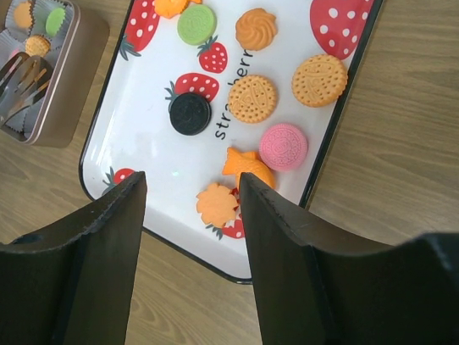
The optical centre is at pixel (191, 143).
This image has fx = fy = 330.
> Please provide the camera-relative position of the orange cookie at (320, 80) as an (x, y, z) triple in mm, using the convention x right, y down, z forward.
[111, -55, 284]
